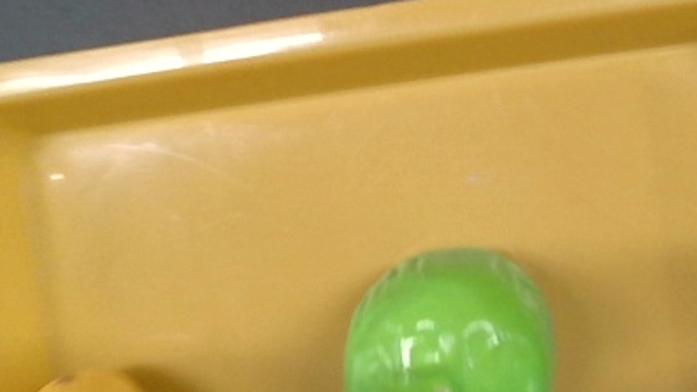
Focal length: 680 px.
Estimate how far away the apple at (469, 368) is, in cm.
21.1
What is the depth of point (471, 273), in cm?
21.7
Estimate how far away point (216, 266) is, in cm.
26.7
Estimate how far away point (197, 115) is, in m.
0.267
